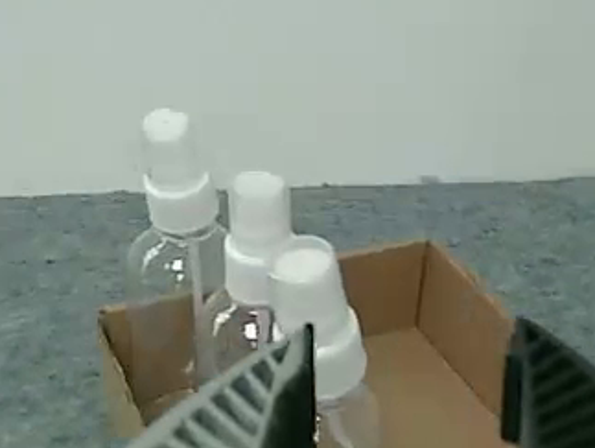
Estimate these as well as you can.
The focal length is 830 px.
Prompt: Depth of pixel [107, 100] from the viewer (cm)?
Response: 55.4 cm

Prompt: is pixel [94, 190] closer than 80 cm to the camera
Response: yes

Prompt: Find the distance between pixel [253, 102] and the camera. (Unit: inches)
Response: 22.1 in

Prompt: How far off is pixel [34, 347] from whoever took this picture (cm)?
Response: 48.1 cm

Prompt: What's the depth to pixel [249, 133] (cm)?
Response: 57.7 cm

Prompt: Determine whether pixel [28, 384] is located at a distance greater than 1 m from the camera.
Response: no

